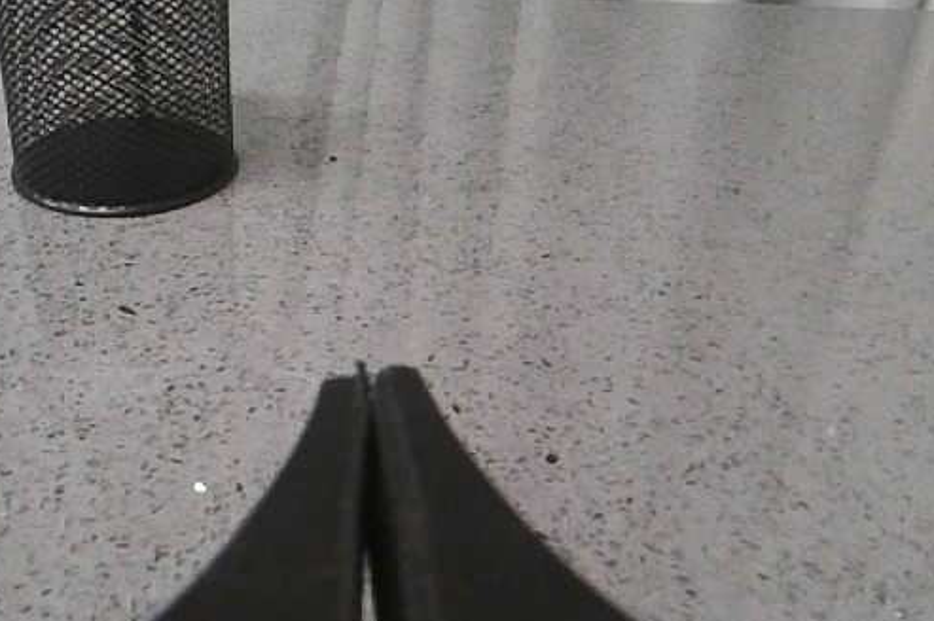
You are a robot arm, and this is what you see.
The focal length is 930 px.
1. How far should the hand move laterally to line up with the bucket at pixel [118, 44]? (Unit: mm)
78 mm to the left
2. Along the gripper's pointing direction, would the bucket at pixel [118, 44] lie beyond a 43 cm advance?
no
